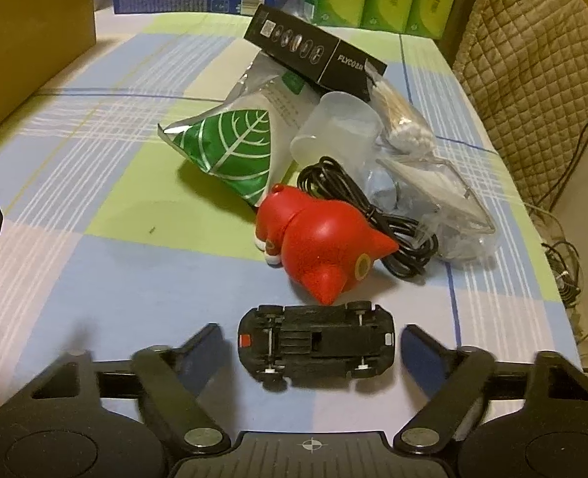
### Pick the farther one: the spot at x=454, y=405 or the leaf-print foil bag @ x=233, y=142. Tell me briefly.
The leaf-print foil bag @ x=233, y=142.

### Range to the black box @ x=312, y=46? Tell me briefly.
Maybe 0.290 m.

### Okay, the upside-down black toy car @ x=317, y=346 versus the quilted chair @ x=530, y=63: which one's closer to the camera? Tell me briefly.
Should be the upside-down black toy car.

